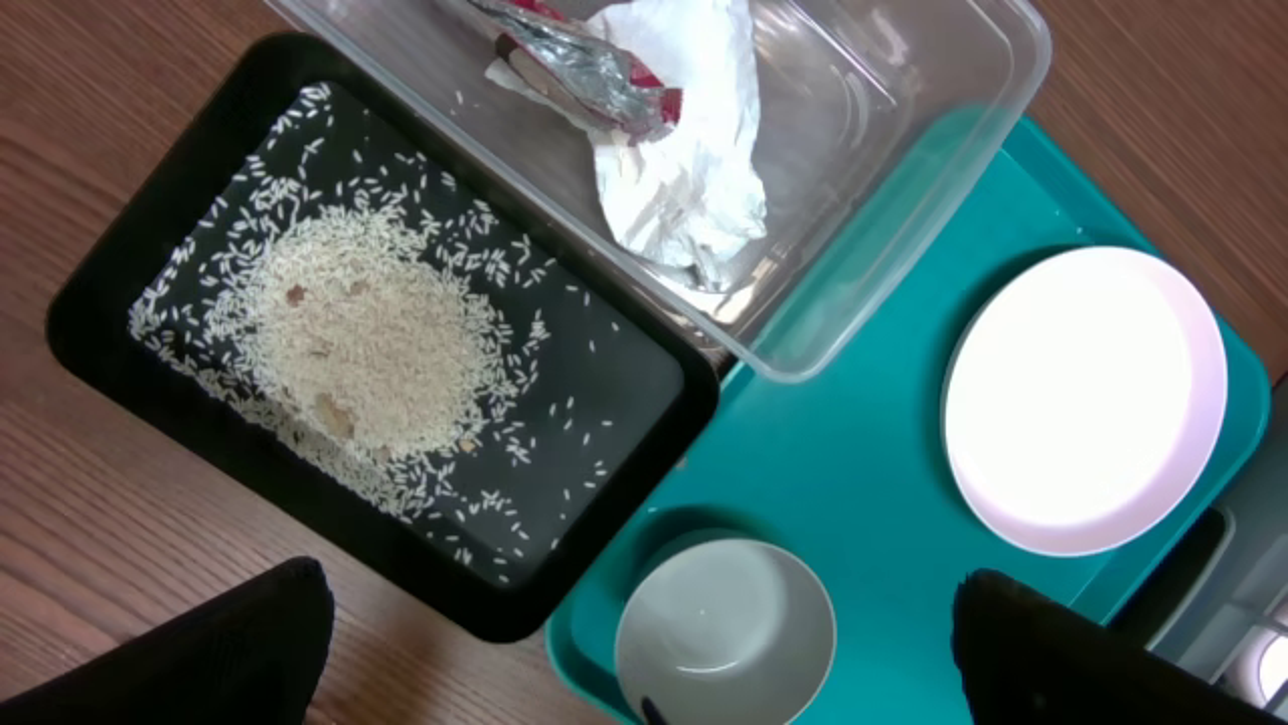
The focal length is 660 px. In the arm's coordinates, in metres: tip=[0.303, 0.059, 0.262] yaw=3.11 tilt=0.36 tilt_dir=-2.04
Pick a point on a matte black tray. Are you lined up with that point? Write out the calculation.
Matte black tray: at (606, 373)
Spot straight below the gripper: (566, 363)
Gap right in the image ~ 0.022 m
Gap up in the image ~ -0.005 m
Image right, in the arm's axes = (cos(yaw), sin(yaw)) = (cos(3.11), sin(3.11)) = (-1.000, 0.032)
Image up, in the arm's axes = (-sin(yaw), cos(yaw)) = (-0.032, -1.000)
Move = gap right * image right + gap up * image up = 0.022 * (-1.000, 0.032) + (-0.005) * (-0.032, -1.000) = (-0.022, 0.006) m
New position = tip + move = (0.303, 0.059) + (-0.022, 0.006) = (0.281, 0.065) m
Distance to move = sqrt((-0.022)**2 + 0.006**2) = 0.023 m
Lined up (within 0.02 m)? 0.023 >= 0.02, so no
